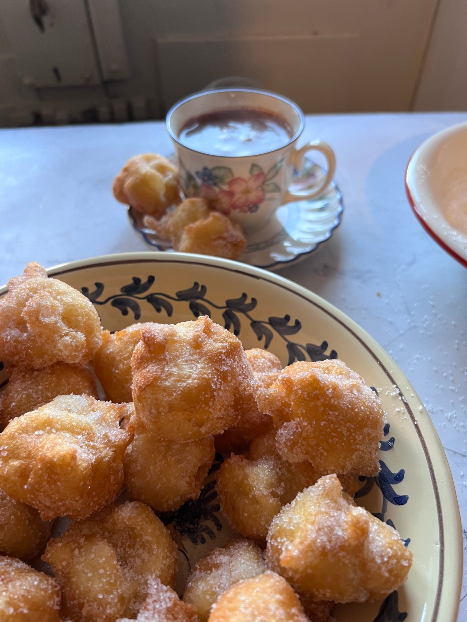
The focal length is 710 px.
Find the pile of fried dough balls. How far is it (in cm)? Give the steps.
Position in the image: (173, 213)
Edges: (122, 168), (237, 257)
Apparent size = sqrt((237 - 122)**2 + (257 - 168)**2) = 145 px
Actual size ~ 9.1 cm
Distance = focal length * actual size / apparent size = 710 * 9.1 / 145 = 44.6 cm
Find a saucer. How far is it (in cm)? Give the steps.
Position in the image: (281, 228)
Edges: (146, 243), (341, 213)
Apparent size = sqrt((341 - 146)**2 + (243 - 213)**2) = 197 px
Actual size ~ 12.7 cm
Distance = focal length * actual size / apparent size = 710 * 12.7 / 197 = 45.8 cm
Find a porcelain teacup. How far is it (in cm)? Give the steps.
Position in the image: (245, 173)
Edges: (165, 119), (319, 195)
Apparent size = sqrt((319 - 165)**2 + (195 - 119)**2) = 172 px
Actual size ~ 10.7 cm
Distance = focal length * actual size / apparent size = 710 * 10.7 / 172 = 44.2 cm
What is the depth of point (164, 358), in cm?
31.8
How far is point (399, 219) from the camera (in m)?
0.486
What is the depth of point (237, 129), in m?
0.462
